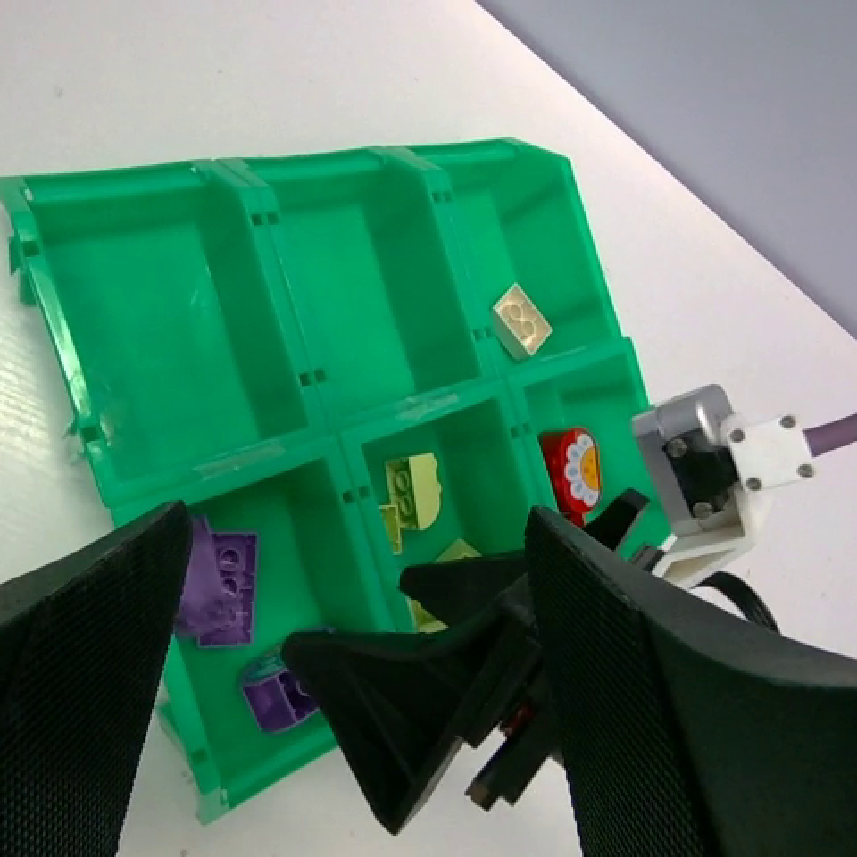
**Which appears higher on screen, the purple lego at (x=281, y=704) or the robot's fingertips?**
the robot's fingertips

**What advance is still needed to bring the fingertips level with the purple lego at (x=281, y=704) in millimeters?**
47

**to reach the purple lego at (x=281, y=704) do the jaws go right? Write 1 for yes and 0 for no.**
0

